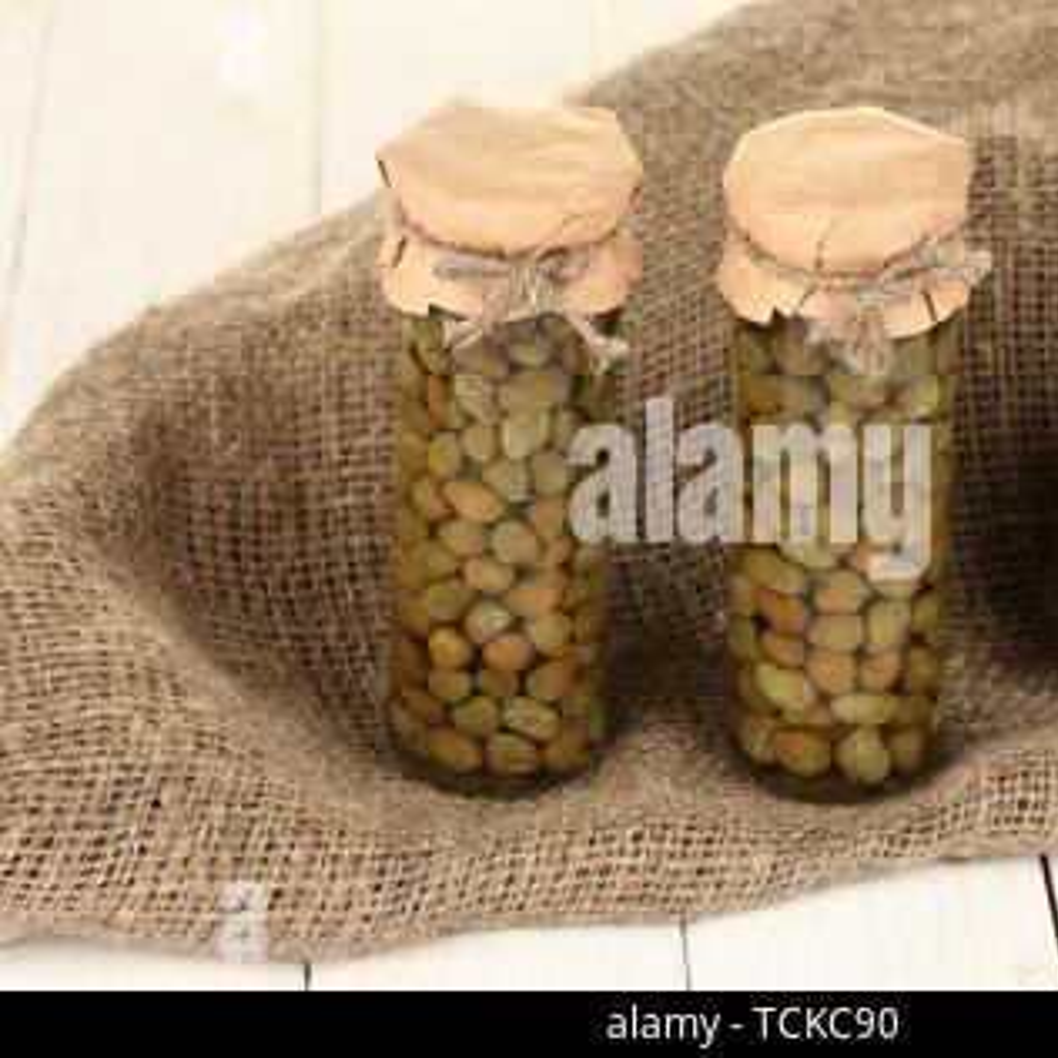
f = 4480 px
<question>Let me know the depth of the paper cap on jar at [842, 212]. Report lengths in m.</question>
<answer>0.847 m</answer>
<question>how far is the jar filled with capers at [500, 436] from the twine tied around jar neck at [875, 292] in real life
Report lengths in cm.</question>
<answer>8.0 cm</answer>
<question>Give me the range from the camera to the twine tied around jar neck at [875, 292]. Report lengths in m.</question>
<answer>0.854 m</answer>
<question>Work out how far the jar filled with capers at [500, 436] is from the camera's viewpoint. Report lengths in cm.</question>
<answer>87.5 cm</answer>
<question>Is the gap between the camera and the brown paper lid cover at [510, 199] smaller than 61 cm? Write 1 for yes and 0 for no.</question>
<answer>0</answer>
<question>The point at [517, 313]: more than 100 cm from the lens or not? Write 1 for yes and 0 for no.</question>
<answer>0</answer>
